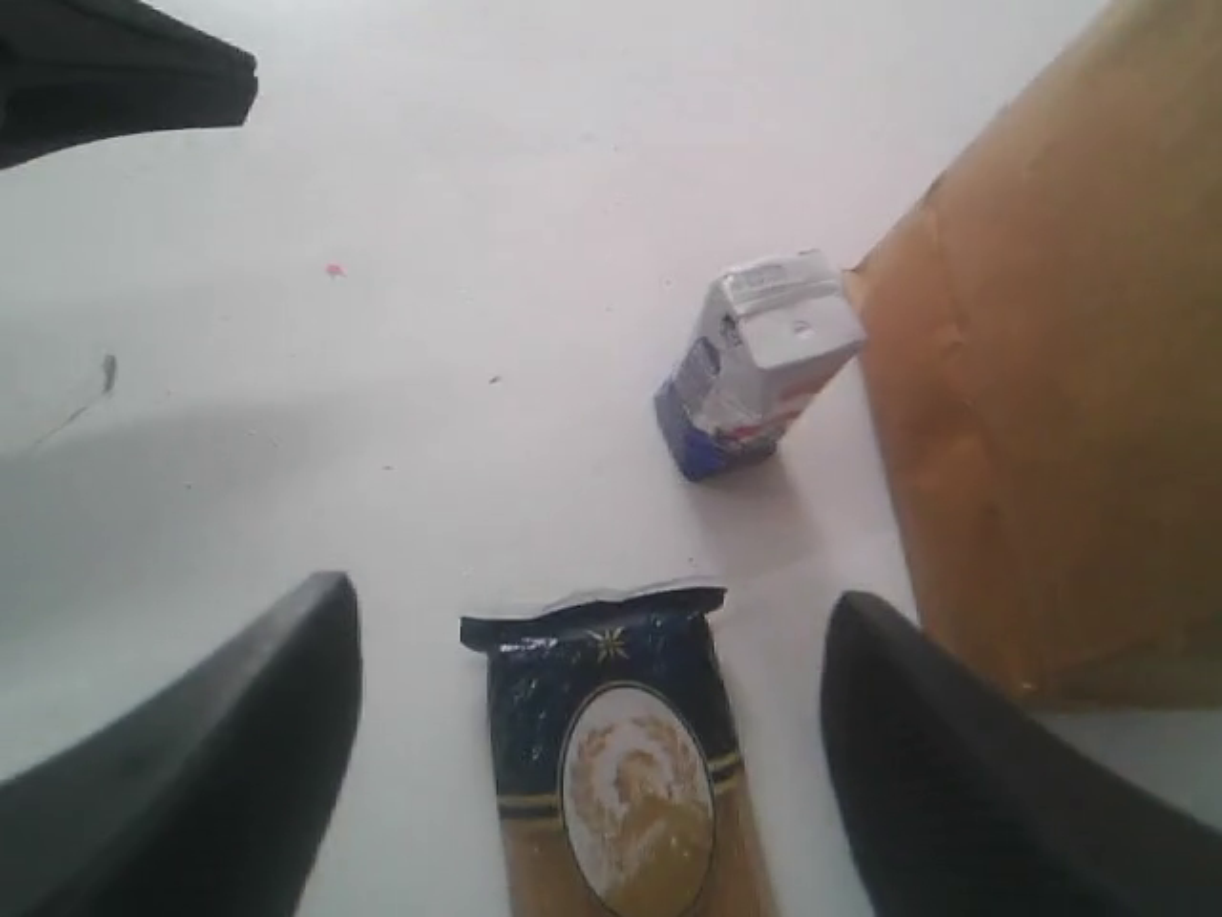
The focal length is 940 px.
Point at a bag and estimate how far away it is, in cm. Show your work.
Position in the image: (617, 763)
Endpoints: (498, 786), (737, 748)
Apparent span = √((737 − 498)² + (786 − 748)²) = 242 px
Actual span ≈ 8.3 cm
Depth = focal length × actual span ÷ apparent span = 940 × 8.3 ÷ 242 = 32.2 cm
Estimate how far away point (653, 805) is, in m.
0.313
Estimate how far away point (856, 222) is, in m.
0.475
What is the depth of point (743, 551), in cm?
38.4
